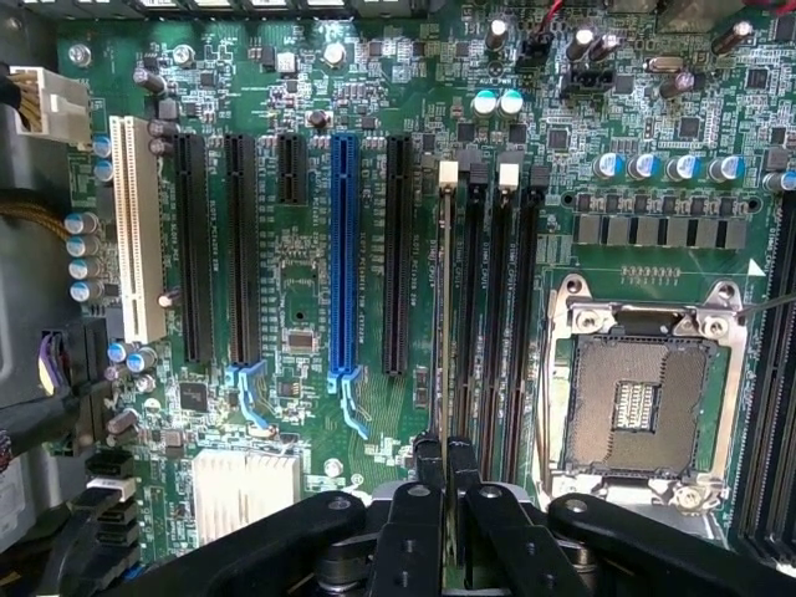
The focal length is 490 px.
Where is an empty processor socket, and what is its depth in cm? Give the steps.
Pixel: (637, 401)
Edges: (570, 400), (696, 410)
Span in pixels = sqrt((696 - 570)**2 + (410 - 400)**2) = 126 px
Physical span ~ 4.9 cm
Distance = focal length * physical span / span in pixels = 490 * 4.9 / 126 = 19.1 cm
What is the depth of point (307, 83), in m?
0.183
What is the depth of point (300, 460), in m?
0.211
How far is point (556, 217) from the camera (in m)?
0.183
